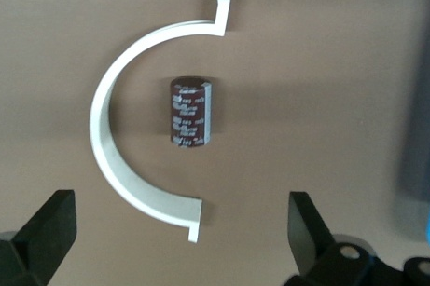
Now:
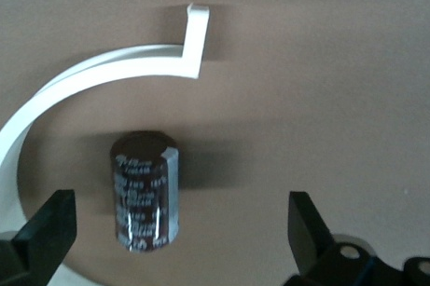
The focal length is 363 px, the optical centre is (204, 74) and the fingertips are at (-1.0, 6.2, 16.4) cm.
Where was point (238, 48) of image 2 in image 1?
[248, 23]
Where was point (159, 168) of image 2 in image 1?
[200, 91]
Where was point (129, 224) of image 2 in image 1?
[181, 129]
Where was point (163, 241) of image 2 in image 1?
[201, 142]
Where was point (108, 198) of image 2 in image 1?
[165, 121]
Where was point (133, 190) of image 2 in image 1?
[185, 104]
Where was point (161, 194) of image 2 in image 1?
[201, 108]
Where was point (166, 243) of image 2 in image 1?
[203, 144]
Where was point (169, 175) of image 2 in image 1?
[206, 97]
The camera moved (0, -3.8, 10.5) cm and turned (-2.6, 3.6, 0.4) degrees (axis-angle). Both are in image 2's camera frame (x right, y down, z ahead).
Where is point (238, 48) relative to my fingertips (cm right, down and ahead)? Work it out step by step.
Match in image 1: (248, 23)
Lens distortion: small
Corrected for the turn = (248, 23) rotated by (2.6, -3.6, -0.4) degrees = (225, 6)
Parallax in y = 6 - 48 = -42 px
Pixels from centre = 6 - 74 = -68 px
Depth = (focal length × move down - pixels from centre × move ahead) / parallax = (363 × (-3.8) - (-68) × 10.5) / (-42) = (-1379.4 - (-714)) / (-42) = -665.4 / (-42) = 15.8 cm
Right of the camera = (x - centre x) × depth / focal length = (238 - 204) × 15.8 / 363 = 1.5 cm
Down from the camera = (y - centre y) × depth / focal length = (48 - 74) × 15.8 / 363 = -1.1 cm
Offset = (right, down, depth) - fingertips = (1.5, -1.1, 15.8) - (-1.0, 6.2, 16.4) = (2.5, -7.3, -0.6) cm
Would closing now pinch that exact spot? no
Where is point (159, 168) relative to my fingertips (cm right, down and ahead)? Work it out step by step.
Match in image 1: (200, 91)
Lens distortion: small
Corrected for the turn = (200, 91) rotated by (2.6, -3.6, -0.4) degrees = (177, 75)
Parallax in y = 75 - 168 = -93 px
Pixels from centre = 75 - 74 = 1 px
Depth = (focal length × move down - pixels from centre × move ahead) / parallax = (363 × (-3.8) - 1 × 10.5) / (-93) = (-1379.4 - 10.5) / (-93) = -1389.9 / (-93) = 14.9 cm
Right of the camera = (x - centre x) × depth / focal length = (159 - 204) × 14.9 / 363 = -1.8 cm
Down from the camera = (y - centre y) × depth / focal length = (168 - 74) × 14.9 / 363 = 3.9 cm
Offset = (right, down, depth) - fingertips = (-1.8, 3.9, 14.9) - (-1.0, 6.2, 16.4) = (-0.8, -2.3, -1.5) cm
Would closing now pinch that exact spot? no
